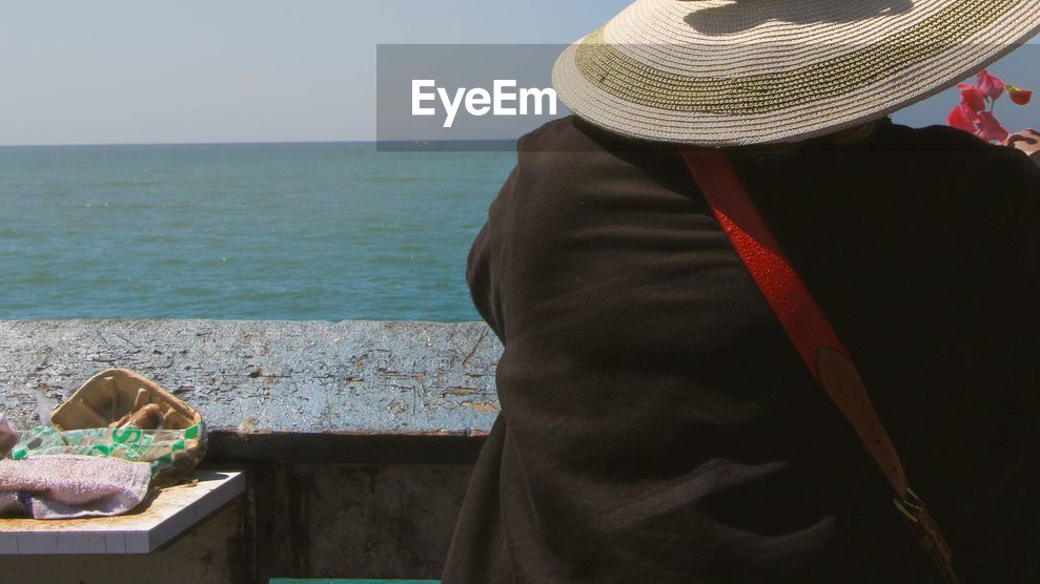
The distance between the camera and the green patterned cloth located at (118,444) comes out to 1.6 meters.
